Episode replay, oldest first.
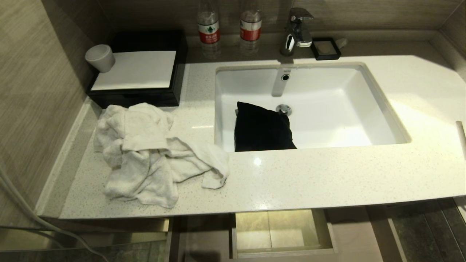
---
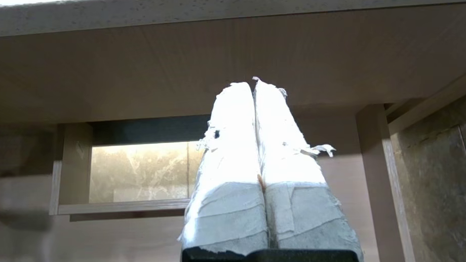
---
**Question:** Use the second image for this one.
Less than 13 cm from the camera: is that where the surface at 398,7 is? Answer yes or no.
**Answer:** no

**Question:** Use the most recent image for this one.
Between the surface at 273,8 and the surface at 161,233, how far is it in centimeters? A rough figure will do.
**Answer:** 61

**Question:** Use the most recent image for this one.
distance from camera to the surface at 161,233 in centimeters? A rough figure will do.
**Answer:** 73

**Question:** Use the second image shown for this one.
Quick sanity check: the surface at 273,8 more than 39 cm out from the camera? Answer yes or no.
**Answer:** no

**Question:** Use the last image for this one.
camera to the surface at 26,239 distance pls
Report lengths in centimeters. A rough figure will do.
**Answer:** 73

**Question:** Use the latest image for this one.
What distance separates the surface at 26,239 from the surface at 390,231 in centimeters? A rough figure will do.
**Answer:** 78

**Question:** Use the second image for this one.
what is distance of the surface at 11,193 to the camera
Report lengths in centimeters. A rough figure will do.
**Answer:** 76

